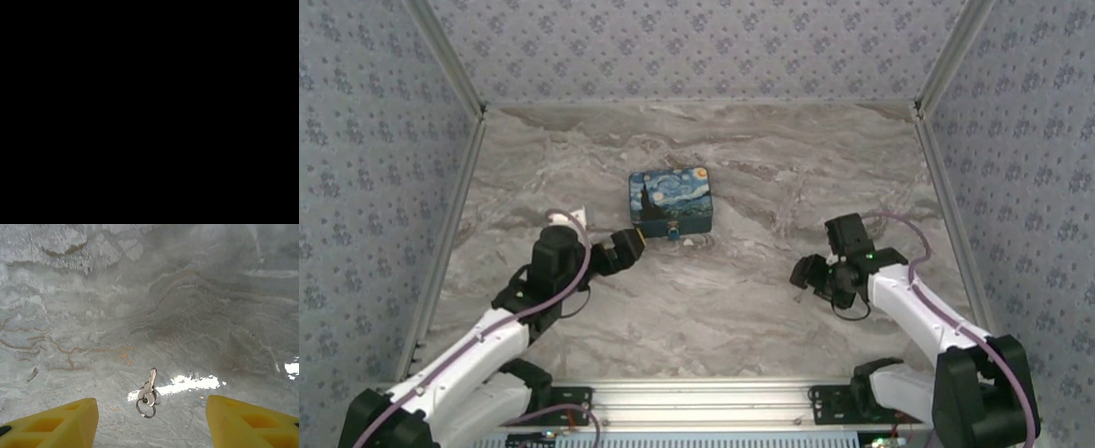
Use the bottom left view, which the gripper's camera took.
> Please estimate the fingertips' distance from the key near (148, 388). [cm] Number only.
3.9
